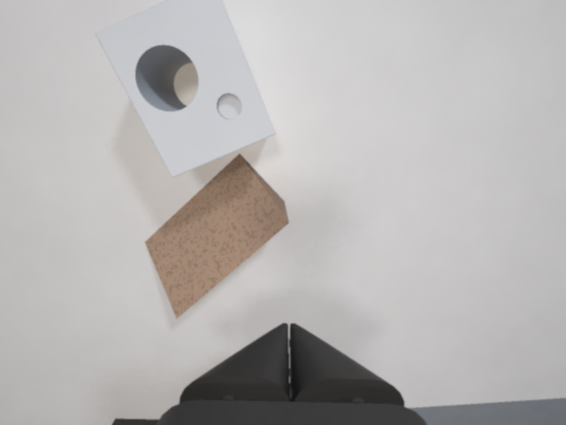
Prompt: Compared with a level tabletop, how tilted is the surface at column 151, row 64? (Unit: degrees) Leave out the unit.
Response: 90

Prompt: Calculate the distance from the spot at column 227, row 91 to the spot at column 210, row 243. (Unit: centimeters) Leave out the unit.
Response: 10

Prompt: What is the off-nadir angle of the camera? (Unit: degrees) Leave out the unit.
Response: 19

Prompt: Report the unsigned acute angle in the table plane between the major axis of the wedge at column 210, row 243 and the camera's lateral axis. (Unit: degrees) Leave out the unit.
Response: 42

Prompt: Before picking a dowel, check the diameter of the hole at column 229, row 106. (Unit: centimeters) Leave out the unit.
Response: 1

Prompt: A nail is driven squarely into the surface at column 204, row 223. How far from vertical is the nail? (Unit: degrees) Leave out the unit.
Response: 44

